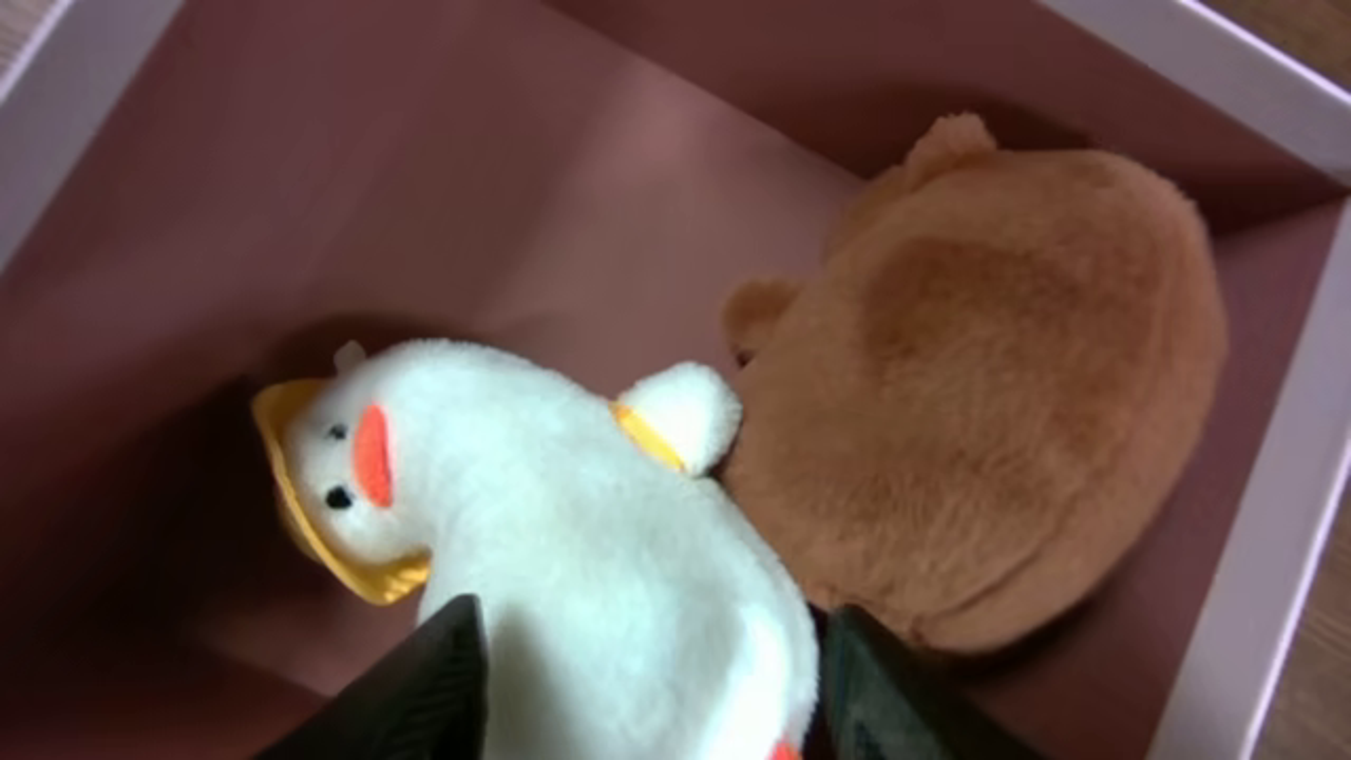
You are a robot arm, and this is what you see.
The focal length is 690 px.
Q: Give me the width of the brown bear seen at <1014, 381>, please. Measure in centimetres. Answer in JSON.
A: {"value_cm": 9}
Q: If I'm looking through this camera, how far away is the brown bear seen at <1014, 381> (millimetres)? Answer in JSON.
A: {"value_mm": 112}
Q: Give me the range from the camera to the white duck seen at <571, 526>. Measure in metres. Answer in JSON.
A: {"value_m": 0.12}
